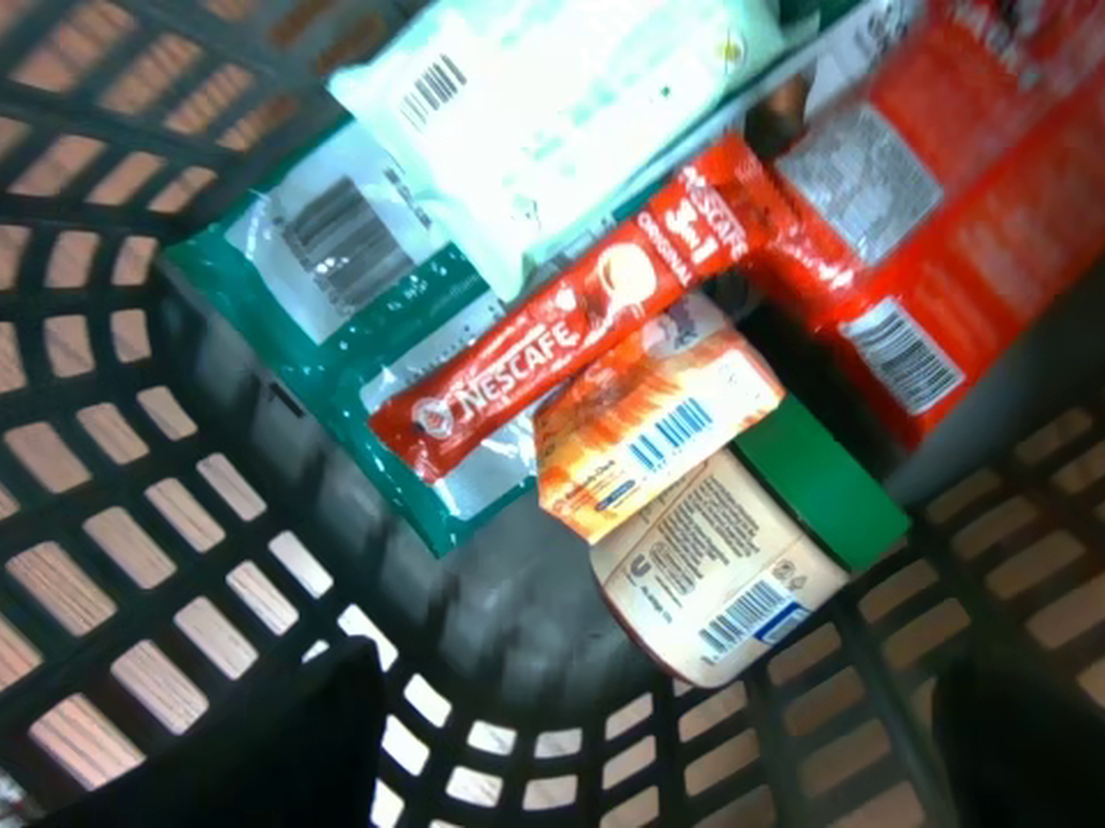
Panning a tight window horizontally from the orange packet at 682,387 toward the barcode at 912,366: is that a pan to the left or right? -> right
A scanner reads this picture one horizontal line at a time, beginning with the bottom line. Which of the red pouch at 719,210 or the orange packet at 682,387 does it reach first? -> the orange packet
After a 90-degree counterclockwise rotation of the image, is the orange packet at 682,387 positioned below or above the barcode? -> below
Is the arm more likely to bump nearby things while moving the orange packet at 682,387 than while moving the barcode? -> yes
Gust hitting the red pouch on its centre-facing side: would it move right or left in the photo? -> right
